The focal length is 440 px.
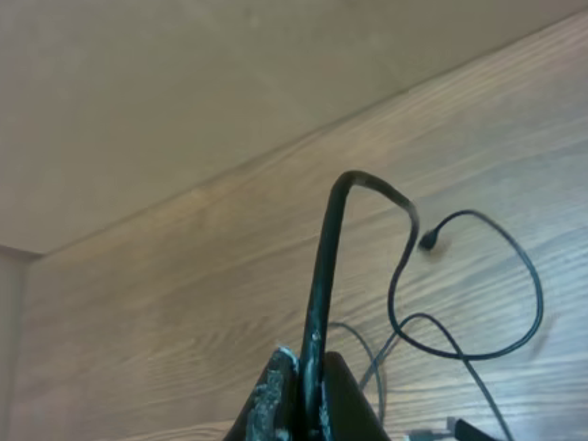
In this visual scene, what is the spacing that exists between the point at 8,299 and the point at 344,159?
78.8 cm

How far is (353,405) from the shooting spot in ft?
0.226

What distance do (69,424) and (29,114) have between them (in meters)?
0.530

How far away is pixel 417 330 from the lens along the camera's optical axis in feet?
1.669

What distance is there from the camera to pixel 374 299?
548 millimetres

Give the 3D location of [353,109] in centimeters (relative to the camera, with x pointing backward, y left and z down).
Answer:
(-63.1, -8.8, -16.1)

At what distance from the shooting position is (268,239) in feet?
2.173

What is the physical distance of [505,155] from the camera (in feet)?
1.667

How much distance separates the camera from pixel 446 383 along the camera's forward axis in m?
0.477

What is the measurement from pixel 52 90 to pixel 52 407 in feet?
1.923

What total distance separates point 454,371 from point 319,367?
1.478 feet

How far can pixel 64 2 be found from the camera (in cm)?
43.5

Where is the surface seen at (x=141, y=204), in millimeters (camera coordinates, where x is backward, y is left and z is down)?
(-809, 272, -30)

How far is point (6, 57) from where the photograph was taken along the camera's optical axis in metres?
0.488

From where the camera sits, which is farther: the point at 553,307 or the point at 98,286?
the point at 98,286

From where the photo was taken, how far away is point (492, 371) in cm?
45.6

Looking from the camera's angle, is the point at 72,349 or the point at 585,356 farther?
the point at 72,349

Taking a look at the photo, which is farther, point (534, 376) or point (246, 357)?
point (246, 357)

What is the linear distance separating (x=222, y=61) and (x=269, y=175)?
0.213 metres

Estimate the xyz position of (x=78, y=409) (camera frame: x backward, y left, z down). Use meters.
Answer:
(-0.780, 0.369, 0.324)

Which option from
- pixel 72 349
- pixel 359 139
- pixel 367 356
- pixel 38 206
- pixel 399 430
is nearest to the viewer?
pixel 399 430

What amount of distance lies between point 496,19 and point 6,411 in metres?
1.067

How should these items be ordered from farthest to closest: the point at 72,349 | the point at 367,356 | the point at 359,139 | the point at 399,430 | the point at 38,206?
the point at 72,349 → the point at 38,206 → the point at 359,139 → the point at 367,356 → the point at 399,430
